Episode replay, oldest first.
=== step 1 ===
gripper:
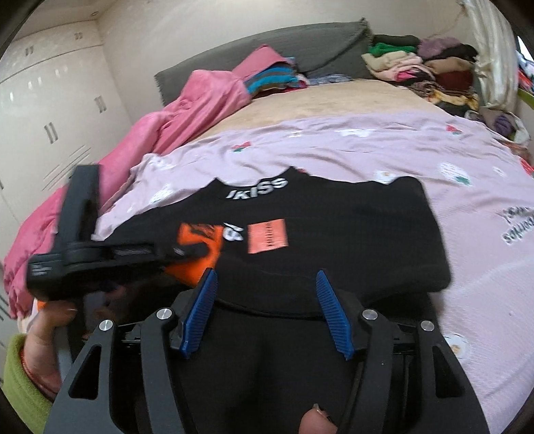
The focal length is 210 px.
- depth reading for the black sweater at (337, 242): 20.5 centimeters
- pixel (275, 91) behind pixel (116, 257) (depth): 125.9 centimeters
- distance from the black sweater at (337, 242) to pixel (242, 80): 155.7 centimeters
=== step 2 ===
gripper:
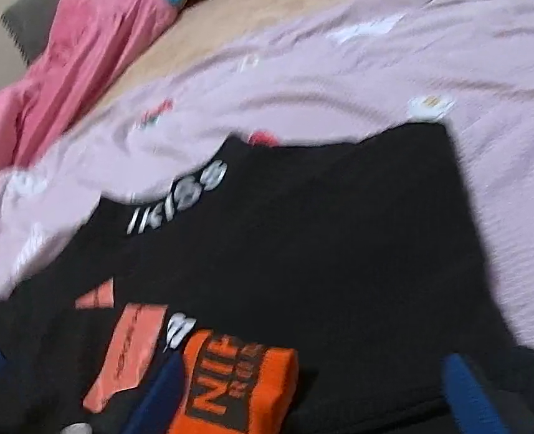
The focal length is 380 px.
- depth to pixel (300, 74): 37.0 centimeters
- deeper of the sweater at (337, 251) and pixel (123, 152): Pixel (123, 152)
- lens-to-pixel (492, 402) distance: 7.1 centimeters
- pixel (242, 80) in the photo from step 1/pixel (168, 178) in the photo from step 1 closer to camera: Pixel (168, 178) in the photo from step 1
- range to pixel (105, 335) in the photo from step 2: 21.5 centimeters
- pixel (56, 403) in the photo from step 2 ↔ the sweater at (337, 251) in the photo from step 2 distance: 19.3 centimeters
